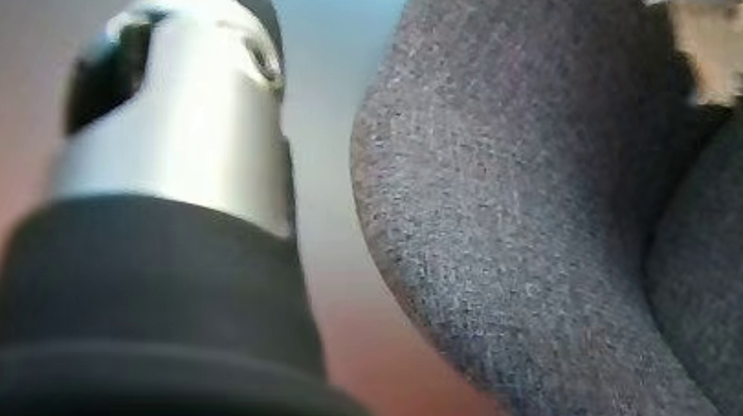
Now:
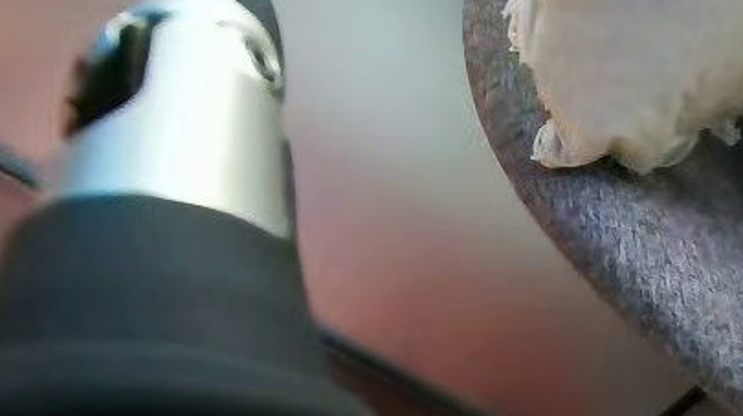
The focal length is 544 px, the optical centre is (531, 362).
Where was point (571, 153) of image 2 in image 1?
moved
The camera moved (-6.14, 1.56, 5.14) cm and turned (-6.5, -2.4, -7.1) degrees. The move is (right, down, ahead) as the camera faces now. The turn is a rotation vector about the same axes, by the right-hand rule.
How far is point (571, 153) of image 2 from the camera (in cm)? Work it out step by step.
Same point in image 1: it moved, so can't triangulate
Estimated depth ~ 31.8 cm
